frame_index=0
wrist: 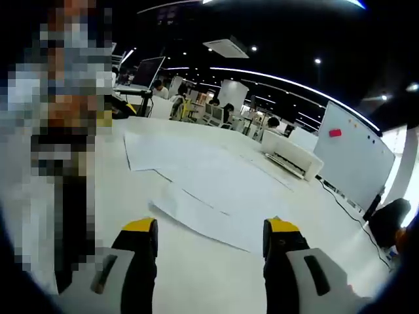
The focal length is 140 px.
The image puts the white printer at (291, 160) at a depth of 0.728 metres.
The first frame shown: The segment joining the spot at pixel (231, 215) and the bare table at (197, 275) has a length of 0.137 metres.
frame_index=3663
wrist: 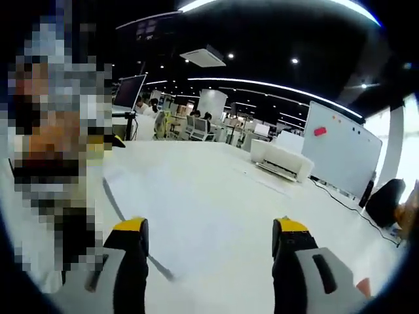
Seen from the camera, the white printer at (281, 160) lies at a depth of 0.771 metres.
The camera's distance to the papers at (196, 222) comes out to 0.251 metres.
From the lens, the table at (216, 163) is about 0.643 metres away.
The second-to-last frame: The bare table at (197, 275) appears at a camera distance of 0.119 metres.
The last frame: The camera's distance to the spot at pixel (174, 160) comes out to 0.539 metres.
